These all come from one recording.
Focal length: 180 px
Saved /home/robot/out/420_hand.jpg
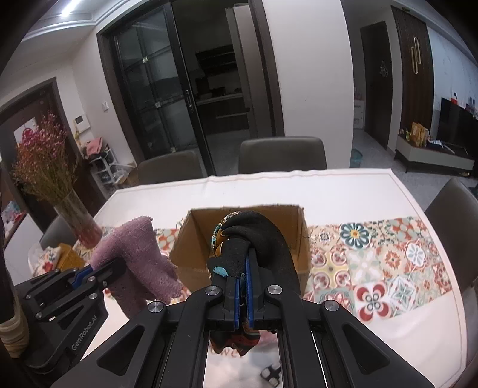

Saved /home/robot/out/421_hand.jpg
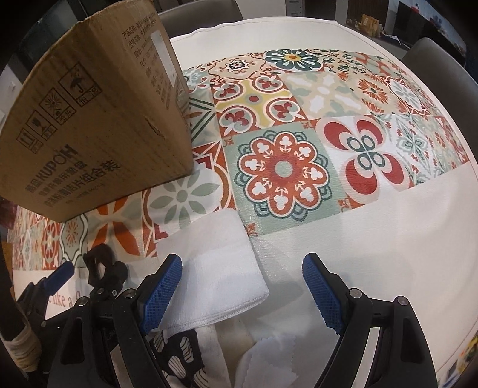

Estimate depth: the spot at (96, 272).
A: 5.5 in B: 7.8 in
A
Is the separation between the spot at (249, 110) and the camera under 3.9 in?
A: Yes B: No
B
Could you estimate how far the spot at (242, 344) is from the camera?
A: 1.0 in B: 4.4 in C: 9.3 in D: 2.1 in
B
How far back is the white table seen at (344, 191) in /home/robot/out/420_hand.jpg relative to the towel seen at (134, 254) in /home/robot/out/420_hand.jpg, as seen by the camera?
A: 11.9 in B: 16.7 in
B
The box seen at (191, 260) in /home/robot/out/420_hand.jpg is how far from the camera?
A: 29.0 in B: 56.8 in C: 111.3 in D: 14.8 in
D
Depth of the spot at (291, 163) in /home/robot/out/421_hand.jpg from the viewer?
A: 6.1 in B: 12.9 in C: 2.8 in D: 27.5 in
A
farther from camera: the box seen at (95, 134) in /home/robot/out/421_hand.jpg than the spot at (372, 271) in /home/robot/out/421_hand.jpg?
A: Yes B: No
B
